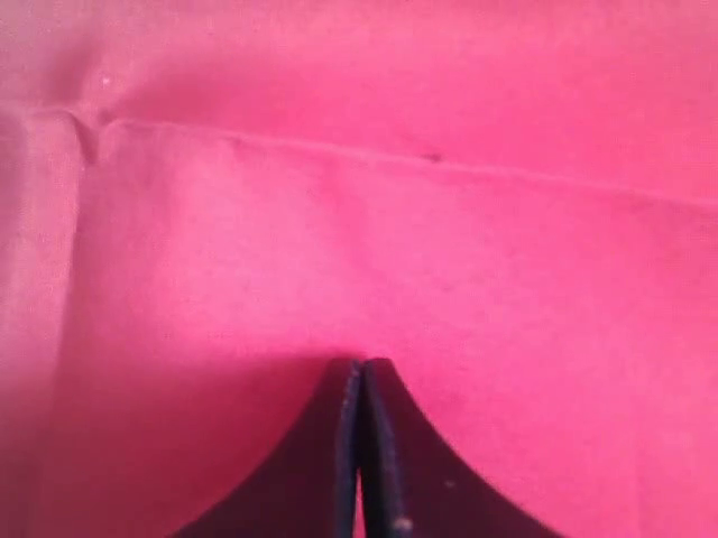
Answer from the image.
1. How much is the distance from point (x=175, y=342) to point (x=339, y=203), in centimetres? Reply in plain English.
The vector from point (x=175, y=342) to point (x=339, y=203) has a length of 4.5 cm.
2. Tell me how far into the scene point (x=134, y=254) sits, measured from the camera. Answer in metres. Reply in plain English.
Point (x=134, y=254) appears at a camera distance of 0.117 m.
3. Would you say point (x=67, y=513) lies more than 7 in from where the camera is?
No
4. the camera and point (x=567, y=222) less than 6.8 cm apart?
No
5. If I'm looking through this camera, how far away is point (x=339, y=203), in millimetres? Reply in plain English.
The camera is separated from point (x=339, y=203) by 122 mm.
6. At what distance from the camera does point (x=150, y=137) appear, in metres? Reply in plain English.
Looking through the camera, point (x=150, y=137) is about 0.121 m away.
